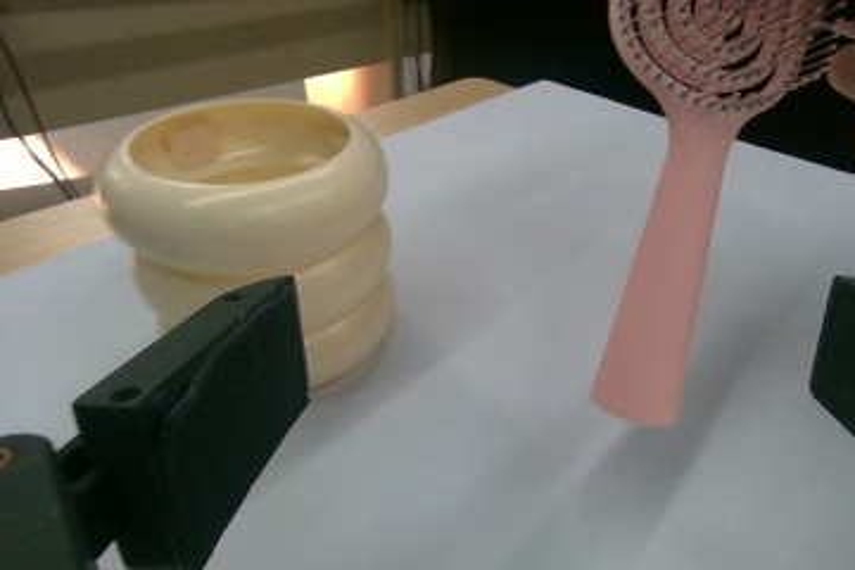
Were the pink hairbrush exchanged with an item placed at the very middle of the picture, in which direction, left or right, would the pink hairbrush be carried? Answer: Left.
Suppose you stand behind the camera facing the same way. Which shoulder, right or left, is the pink hairbrush closer to? Answer: Right.
Tearing strips off a print of this image starting at its bottom, which of the pink hairbrush or the pink handle is torn away first? Answer: The pink handle.
Cutting away the image from the bottom up, is the pink handle gone before the pink hairbrush? Answer: Yes.
